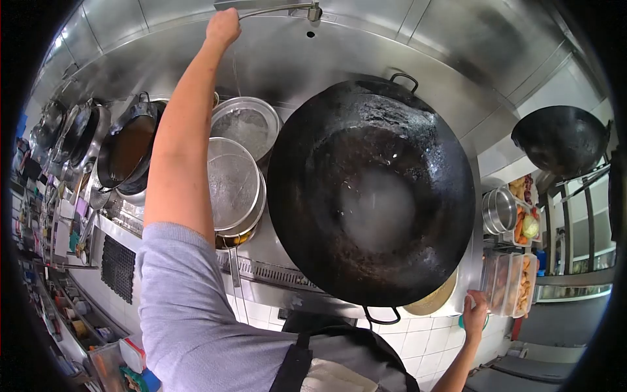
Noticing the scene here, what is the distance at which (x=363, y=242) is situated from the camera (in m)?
0.633

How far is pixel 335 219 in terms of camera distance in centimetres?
63.4

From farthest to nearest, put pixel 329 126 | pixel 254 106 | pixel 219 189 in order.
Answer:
pixel 254 106 > pixel 329 126 > pixel 219 189

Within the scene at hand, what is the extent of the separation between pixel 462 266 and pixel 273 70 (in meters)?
1.306

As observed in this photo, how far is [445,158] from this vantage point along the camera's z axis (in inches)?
25.13

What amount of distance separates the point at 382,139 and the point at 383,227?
0.319m

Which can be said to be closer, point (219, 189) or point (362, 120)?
point (219, 189)

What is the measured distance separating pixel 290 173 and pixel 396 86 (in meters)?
0.461

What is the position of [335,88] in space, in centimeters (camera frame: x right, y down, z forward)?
(5.4, -33.4, 56.2)

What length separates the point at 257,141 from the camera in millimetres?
684

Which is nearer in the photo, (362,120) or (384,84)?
(384,84)

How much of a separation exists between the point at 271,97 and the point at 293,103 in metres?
0.111

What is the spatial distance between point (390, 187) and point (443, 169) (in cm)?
22.4

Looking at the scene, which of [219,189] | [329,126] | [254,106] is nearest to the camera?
[219,189]

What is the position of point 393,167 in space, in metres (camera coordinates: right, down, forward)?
(0.284, -0.105, 0.720)

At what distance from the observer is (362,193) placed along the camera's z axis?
684 mm

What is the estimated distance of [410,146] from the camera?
27.37 inches

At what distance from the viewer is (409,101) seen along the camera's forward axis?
0.603 m

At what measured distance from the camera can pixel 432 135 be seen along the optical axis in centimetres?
64.9

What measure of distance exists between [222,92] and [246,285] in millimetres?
881

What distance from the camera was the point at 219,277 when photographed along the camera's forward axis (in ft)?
0.651

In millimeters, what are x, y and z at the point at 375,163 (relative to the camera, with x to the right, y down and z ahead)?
(207, -116, 708)
